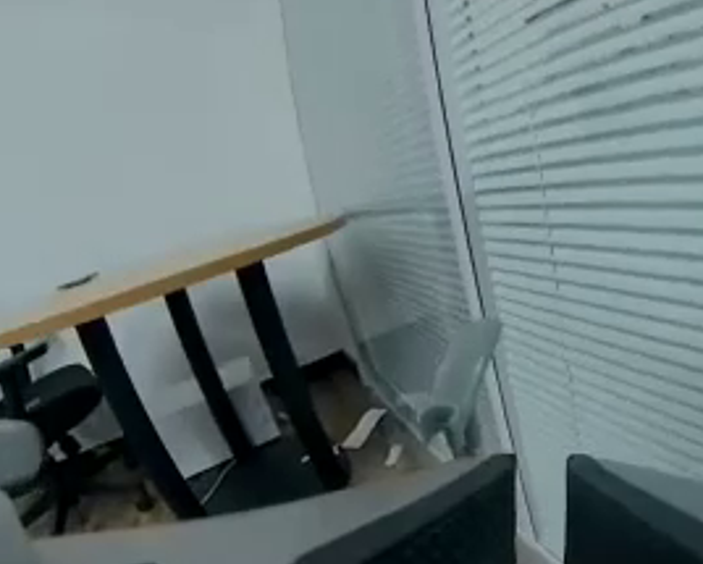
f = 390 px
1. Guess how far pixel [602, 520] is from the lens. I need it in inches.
2.7 in.
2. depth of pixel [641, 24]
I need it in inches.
8.1 in.
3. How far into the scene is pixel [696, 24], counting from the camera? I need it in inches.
6.5 in.
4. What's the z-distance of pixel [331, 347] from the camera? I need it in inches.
64.2 in.
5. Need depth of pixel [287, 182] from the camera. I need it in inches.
54.4 in.
